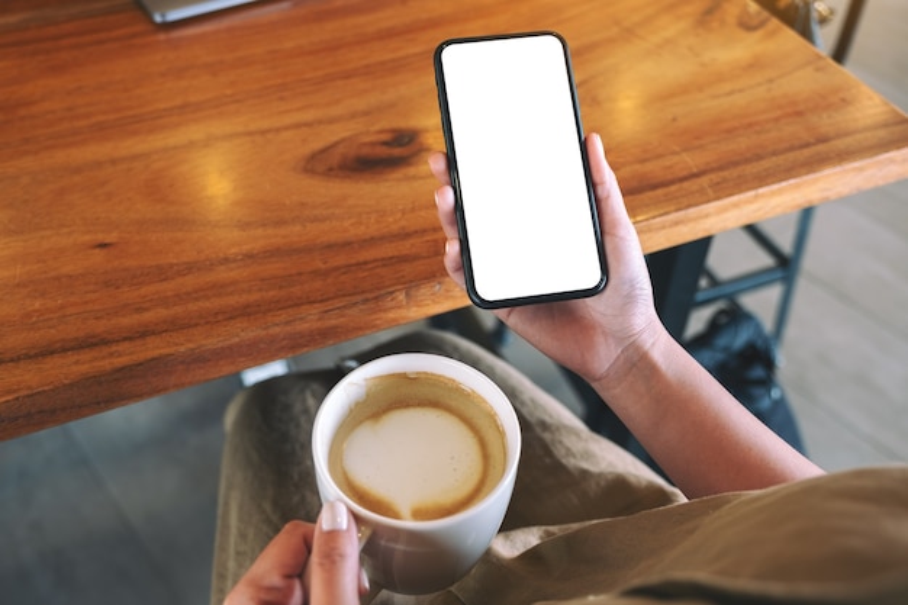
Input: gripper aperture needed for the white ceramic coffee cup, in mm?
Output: Approximately 90 mm
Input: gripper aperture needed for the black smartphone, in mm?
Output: Approximately 70 mm
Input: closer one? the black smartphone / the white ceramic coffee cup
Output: The white ceramic coffee cup
